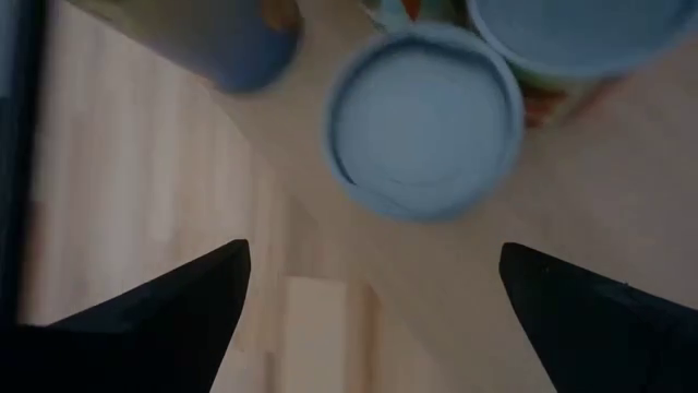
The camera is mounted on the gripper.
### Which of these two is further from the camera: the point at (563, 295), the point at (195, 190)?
The point at (195, 190)

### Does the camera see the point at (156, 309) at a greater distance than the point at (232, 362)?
Nope

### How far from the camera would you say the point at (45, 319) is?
29.3cm

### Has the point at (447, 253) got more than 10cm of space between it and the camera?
Yep

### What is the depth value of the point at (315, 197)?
18.5cm

